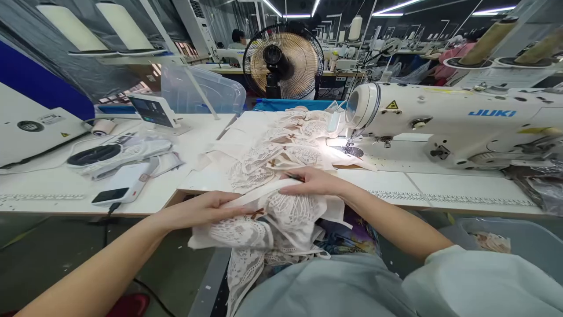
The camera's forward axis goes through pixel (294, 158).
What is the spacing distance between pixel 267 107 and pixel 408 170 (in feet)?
2.628

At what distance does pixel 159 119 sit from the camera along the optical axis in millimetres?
513

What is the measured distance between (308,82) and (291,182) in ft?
3.059

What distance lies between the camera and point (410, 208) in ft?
1.078

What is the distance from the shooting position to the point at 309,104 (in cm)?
83.5

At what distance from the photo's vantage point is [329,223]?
505 mm

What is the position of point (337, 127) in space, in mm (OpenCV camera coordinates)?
(107, -104, 348)

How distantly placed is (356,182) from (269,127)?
1.306 ft

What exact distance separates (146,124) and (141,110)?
3.71 inches

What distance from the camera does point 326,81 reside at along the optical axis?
65.54 inches

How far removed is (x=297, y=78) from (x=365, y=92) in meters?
0.793

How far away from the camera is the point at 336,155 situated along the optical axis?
427mm

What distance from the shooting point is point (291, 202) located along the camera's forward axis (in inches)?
9.57

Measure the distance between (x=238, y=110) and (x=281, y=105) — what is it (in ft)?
0.820

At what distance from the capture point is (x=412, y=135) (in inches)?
17.78

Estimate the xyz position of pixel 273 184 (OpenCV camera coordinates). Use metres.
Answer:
(-0.039, 0.064, 0.255)

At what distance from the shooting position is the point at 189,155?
1.456 feet

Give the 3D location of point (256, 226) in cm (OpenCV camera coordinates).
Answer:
(-6.4, 15.4, 23.5)
